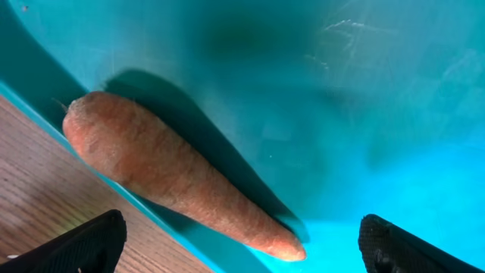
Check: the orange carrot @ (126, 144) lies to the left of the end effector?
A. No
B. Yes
B
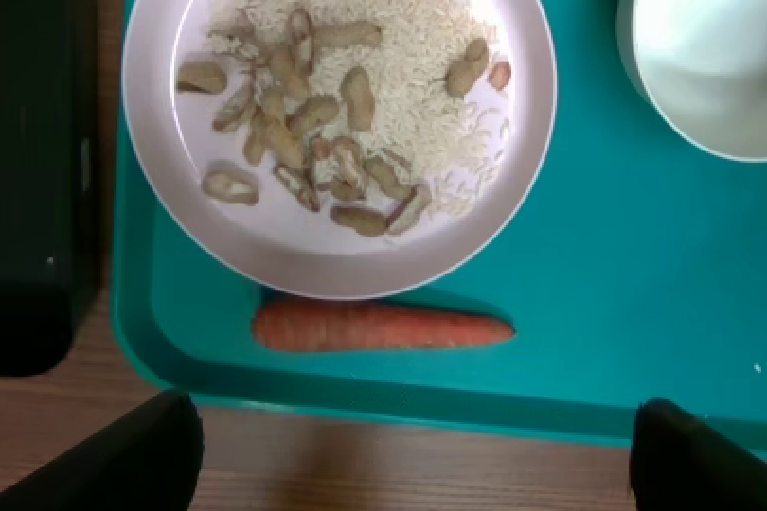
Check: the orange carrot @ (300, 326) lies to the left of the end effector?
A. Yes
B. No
A
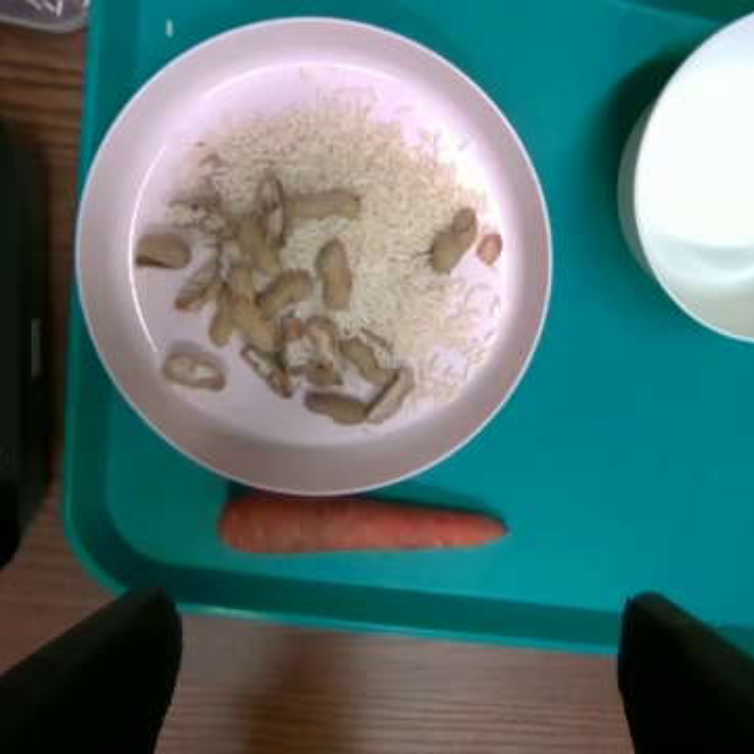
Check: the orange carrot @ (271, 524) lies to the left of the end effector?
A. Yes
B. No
A
